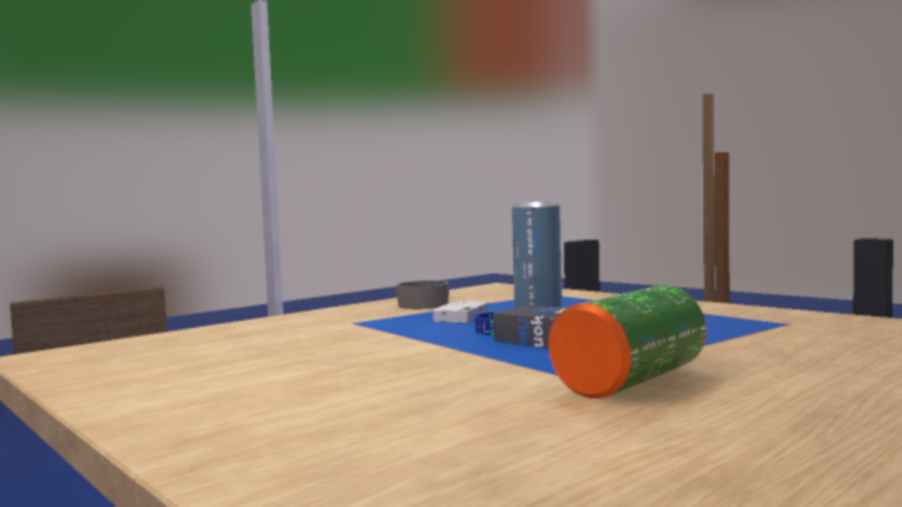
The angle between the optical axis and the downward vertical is 86°.
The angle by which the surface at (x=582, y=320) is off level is 90°.
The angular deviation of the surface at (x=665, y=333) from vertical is 14°.
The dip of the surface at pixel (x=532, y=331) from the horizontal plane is 90°.
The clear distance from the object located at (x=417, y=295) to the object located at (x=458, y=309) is 51 millimeters.
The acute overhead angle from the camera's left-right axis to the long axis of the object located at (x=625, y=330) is 46°.
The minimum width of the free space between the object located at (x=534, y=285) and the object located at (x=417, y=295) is 151 millimeters.
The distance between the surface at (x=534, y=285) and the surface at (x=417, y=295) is 207 millimeters.
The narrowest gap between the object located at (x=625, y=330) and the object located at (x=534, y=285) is 176 millimeters.
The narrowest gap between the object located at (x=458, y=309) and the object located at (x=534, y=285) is 50 millimeters.
